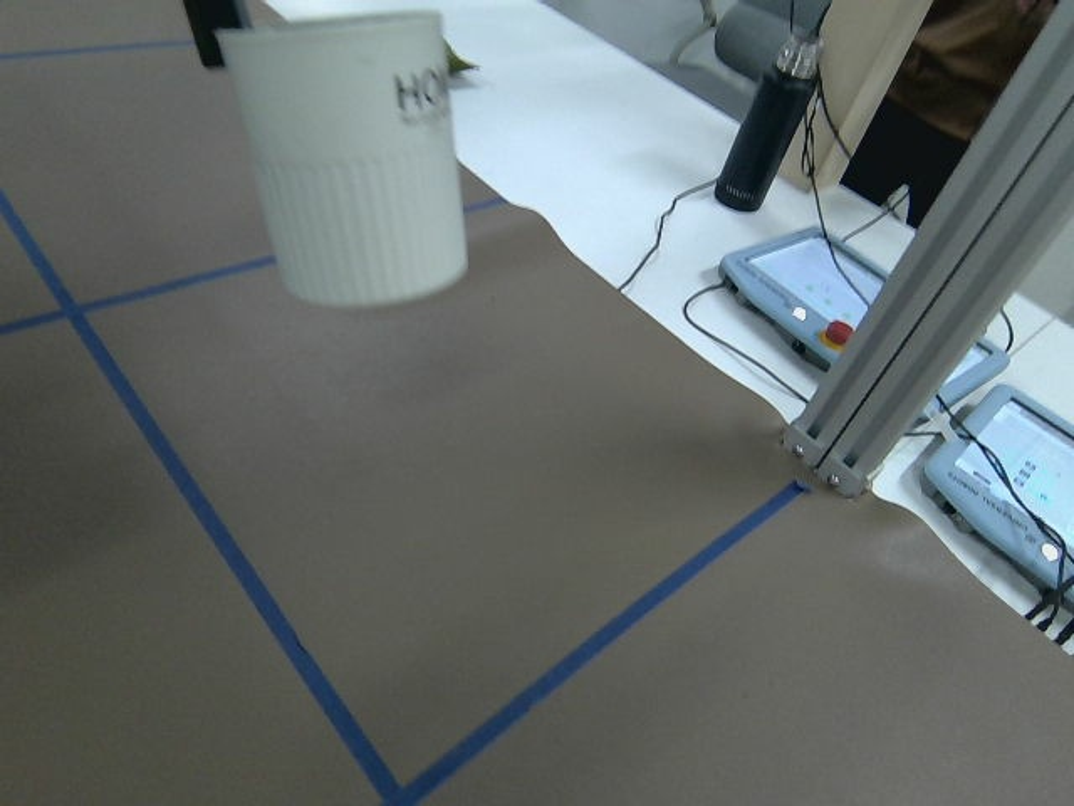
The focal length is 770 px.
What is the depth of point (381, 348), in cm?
56.4
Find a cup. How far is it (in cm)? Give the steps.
Location: (348, 209)
Endpoints: (255, 172), (454, 151)
Size in pixels = √((454 − 255)² + (172 − 151)²) = 200 px
Physical size ≈ 8.0 cm
Depth = focal length × physical size ÷ size in pixels = 770 × 8.0 ÷ 200 = 30.8 cm
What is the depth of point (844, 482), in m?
0.557
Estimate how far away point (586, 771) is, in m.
0.384
